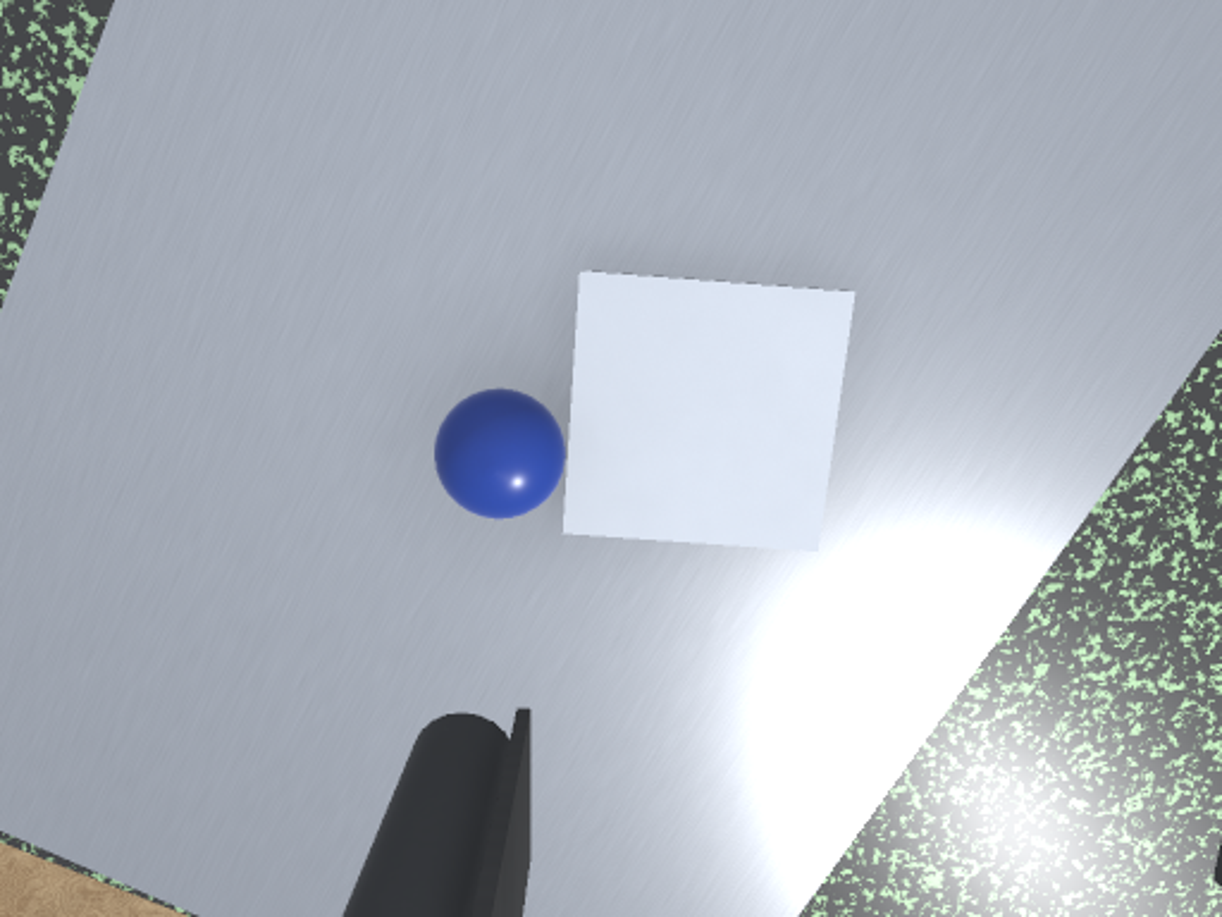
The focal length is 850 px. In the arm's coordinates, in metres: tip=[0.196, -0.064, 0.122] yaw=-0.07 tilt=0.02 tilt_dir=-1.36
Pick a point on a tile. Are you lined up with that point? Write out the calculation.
Tile: at (702, 409)
Where the gripper would land: (700, 427)
Error right in the image: about 0.001 m
Error up in the image: about 0.006 m
Image right, in the arm's axes = (cos(yaw), sin(yaw)) = (cos(-0.07), sin(-0.07)) = (0.998, -0.070)
Image up, in the arm's axes = (-sin(yaw), cos(yaw)) = (0.070, 0.998)
Move = error right * image right + error up * image up = 0.001 * (0.998, -0.070) + 0.006 * (0.070, 0.998) = (0.001, 0.006) m
Goal = tip + move = (0.196, -0.064) + (0.001, 0.006) = (0.197, -0.058) m
Distance to move = sqrt(0.001^2 + 0.006^2) = 0.006 m
Lined up (within 0.02 m)? 0.006 < 0.02, so yes
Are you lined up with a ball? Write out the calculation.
Ball: at (500, 452)
Where the gripper would land: (700, 427)
Error right in the image: about -0.060 m
Error up in the image: about -0.002 m
Image right, in the arm's axes = (cos(yaw), sin(yaw)) = (cos(-0.07), sin(-0.07)) = (0.998, -0.070)
Image up, in the arm's axes = (-sin(yaw), cos(yaw)) = (0.070, 0.998)
Move = error right * image right + error up * image up = -0.060 * (0.998, -0.070) + (-0.002) * (0.070, 0.998) = (-0.060, 0.002) m
Goal = tip + move = (0.196, -0.064) + (-0.060, 0.002) = (0.136, -0.062) m
Distance to move = sqrt((-0.060)^2 + 0.002^2) = 0.060 m
Lined up (within 0.02 m)? 0.060 >= 0.02, so no
